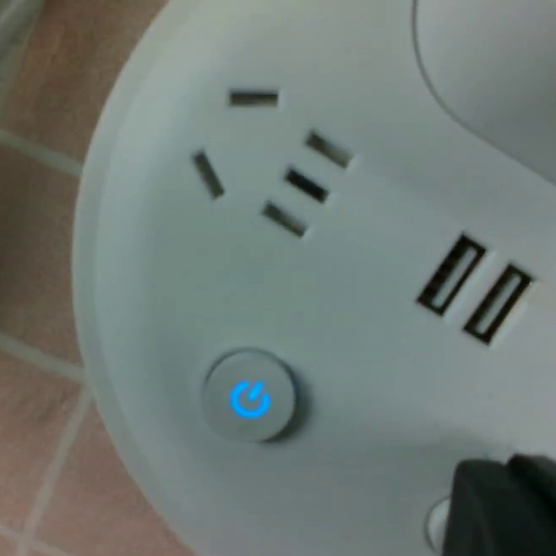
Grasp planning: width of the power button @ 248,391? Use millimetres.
15 mm.
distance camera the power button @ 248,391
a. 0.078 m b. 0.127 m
b. 0.127 m
